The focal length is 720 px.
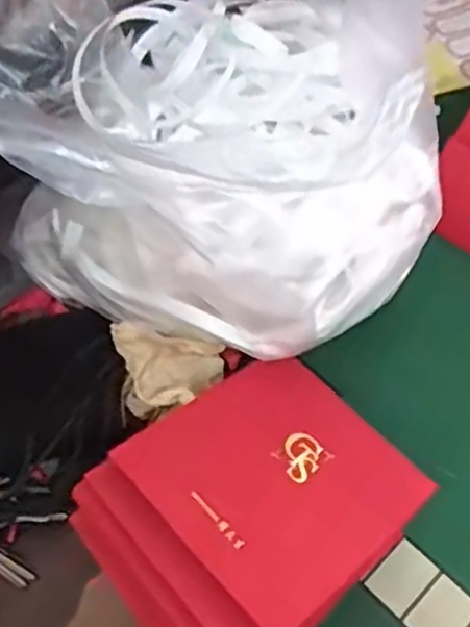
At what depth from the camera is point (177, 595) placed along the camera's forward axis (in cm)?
40.2

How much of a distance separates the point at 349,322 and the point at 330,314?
2.7 centimetres

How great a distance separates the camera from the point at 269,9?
475 mm

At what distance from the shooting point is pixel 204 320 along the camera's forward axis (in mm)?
428

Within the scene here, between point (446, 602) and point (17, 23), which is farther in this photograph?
point (446, 602)

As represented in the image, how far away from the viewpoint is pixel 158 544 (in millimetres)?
406

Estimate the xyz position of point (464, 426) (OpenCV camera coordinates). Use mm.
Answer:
(157, 77, 478)

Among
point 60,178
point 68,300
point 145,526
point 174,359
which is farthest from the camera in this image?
point 68,300

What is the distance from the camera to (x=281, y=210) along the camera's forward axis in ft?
1.378

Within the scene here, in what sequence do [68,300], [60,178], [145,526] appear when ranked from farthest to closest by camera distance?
[68,300]
[145,526]
[60,178]

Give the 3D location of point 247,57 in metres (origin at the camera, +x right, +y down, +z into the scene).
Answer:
(0.008, -0.153, 0.433)

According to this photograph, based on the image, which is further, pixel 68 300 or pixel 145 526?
pixel 68 300

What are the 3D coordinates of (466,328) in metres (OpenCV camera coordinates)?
(0.166, 0.011, 0.502)

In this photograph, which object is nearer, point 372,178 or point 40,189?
point 372,178

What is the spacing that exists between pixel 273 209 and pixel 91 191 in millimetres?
115

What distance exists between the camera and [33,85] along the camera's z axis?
373mm

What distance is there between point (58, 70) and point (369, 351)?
255 mm

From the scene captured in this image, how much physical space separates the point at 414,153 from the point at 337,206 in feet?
0.177

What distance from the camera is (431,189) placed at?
1.402ft

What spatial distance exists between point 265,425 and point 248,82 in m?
0.209

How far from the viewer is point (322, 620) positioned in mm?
423

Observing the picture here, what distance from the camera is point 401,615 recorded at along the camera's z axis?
1.388 feet

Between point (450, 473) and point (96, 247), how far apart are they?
270 millimetres
